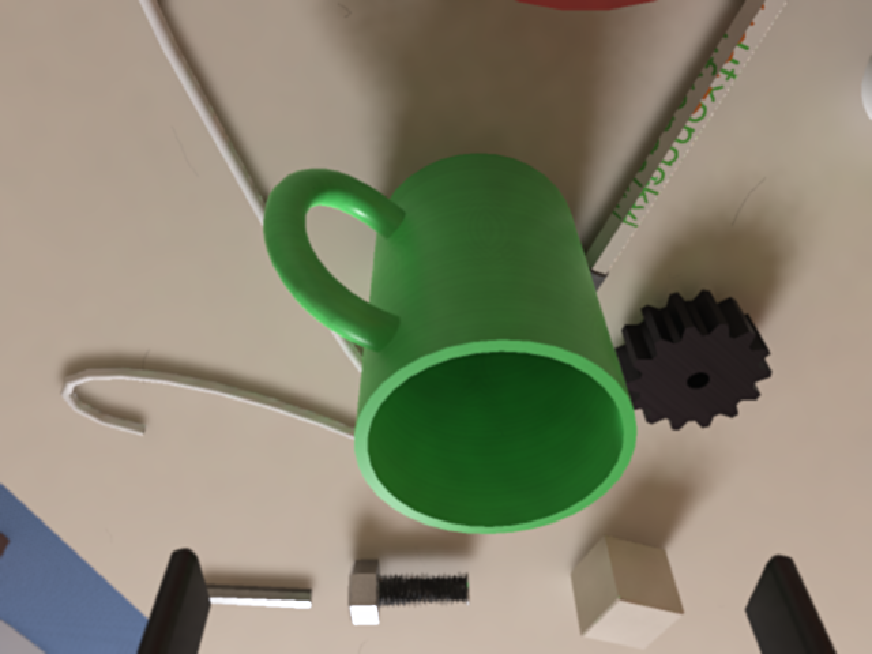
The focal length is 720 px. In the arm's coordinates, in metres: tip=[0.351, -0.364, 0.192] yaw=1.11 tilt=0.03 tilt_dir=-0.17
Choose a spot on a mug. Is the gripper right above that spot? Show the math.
Mug: at (457, 296)
Where the gripper would land: (457, 220)
Offset right in the image ≈ -0.003 m
Offset up in the image ≈ 0.020 m, ignoring height (the point only appears below the landing spot because of the viewpoint)
Image right, in the arm's axes = (cos(yaw), sin(yaw)) = (cos(1.11), sin(1.11)) = (0.445, 0.896)
Image up, in the arm's axes = (-sin(yaw), cos(yaw)) = (-0.896, 0.445)
Move = offset right × image right + offset up × image up = -0.003 × (0.445, 0.896) + 0.020 × (-0.896, 0.445) = (-0.019, 0.006) m
Target = tip + move = (0.351, -0.364) + (-0.019, 0.006) = (0.332, -0.358) m
Distance to move = √((-0.019)² + 0.006²) = 0.01992 m
Lined up (within 0.02 m)? 0.01992 < 0.02, so yes
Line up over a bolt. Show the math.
Bolt: at (398, 590)
Where the gripper would land: (457, 220)
Offset right in the image ≈ -0.021 m
Offset up in the image ≈ -0.194 m
Image right, in the arm's axes = (cos(yaw), sin(yaw)) = (cos(1.11), sin(1.11)) = (0.445, 0.896)
Image up, in the arm's axes = (-sin(yaw), cos(yaw)) = (-0.896, 0.445)
Move = offset right × image right + offset up × image up = -0.021 × (0.445, 0.896) + (-0.194) × (-0.896, 0.445) = (0.164, -0.105) m
Target = tip + move = (0.351, -0.364) + (0.164, -0.105) = (0.515, -0.469) m
Distance to move = √(0.164² + (-0.105)²) = 0.195 m
Lined up to begin with (within 0.02 m)? 0.195 ≥ 0.02, so no
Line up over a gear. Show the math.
Gear: at (692, 360)
Where the gripper would land: (457, 220)
Offset right in the image ≈ 0.081 m
Offset up in the image ≈ -0.045 m
Image right, in the arm's axes = (cos(yaw), sin(yaw)) = (cos(1.11), sin(1.11)) = (0.445, 0.896)
Image up, in the arm's axes = (-sin(yaw), cos(yaw)) = (-0.896, 0.445)
Move = offset right × image right + offset up × image up = 0.081 × (0.445, 0.896) + (-0.045) × (-0.896, 0.445) = (0.076, 0.053) m
Target = tip + move = (0.351, -0.364) + (0.076, 0.053) = (0.427, -0.311) m
Distance to move = √(0.076² + 0.053²) = 0.093 m
Lined up to begin with (within 0.02 m)? 0.093 ≥ 0.02, so no
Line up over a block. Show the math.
Block: at (624, 593)
Where the gripper would land: (457, 220)
Offset right in the image ≈ 0.078 m
Offset up in the image ≈ -0.171 m
Image right, in the arm's axes = (cos(yaw), sin(yaw)) = (cos(1.11), sin(1.11)) = (0.445, 0.896)
Image up, in the arm's axes = (-sin(yaw), cos(yaw)) = (-0.896, 0.445)
Move = offset right × image right + offset up × image up = 0.078 × (0.445, 0.896) + (-0.171) × (-0.896, 0.445) = (0.188, -0.006) m
Target = tip + move = (0.351, -0.364) + (0.188, -0.006) = (0.539, -0.370) m
Distance to move = √(0.188² + (-0.006)²) = 0.188 m
Lined up to begin with (within 0.02 m)? 0.188 ≥ 0.02, so no
